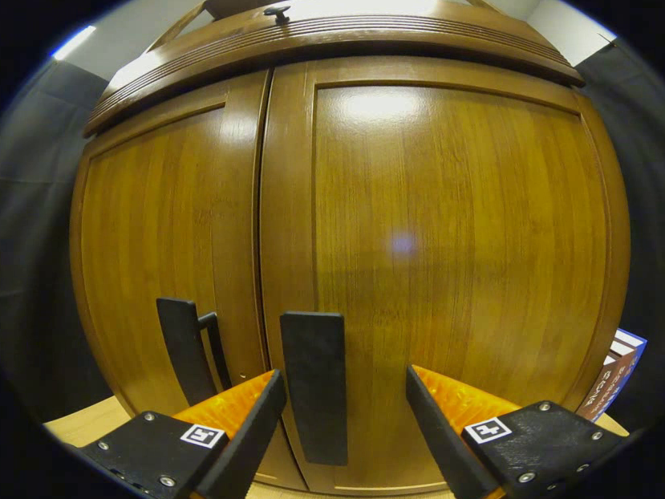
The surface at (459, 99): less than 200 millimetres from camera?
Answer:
yes
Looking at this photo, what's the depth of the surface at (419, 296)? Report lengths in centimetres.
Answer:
around 13.9 centimetres
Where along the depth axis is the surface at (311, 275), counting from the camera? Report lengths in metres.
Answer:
around 0.150 metres
